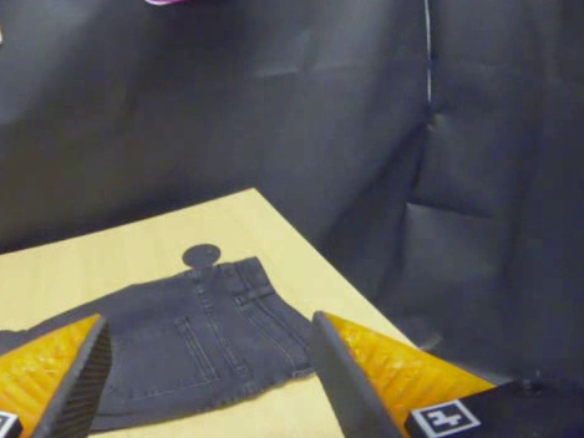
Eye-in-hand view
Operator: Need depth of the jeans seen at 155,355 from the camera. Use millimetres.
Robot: 383 millimetres, roughly.
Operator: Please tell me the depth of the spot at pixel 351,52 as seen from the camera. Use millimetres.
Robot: The camera is 659 millimetres from the spot at pixel 351,52.
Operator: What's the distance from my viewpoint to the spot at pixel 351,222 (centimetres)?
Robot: Estimated at 87.6 centimetres.
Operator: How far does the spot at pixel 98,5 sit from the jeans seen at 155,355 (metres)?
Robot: Straight line: 0.515 metres.
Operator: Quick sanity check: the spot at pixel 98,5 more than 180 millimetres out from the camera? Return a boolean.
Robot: True
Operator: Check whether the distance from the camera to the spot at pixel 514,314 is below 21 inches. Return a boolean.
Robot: False
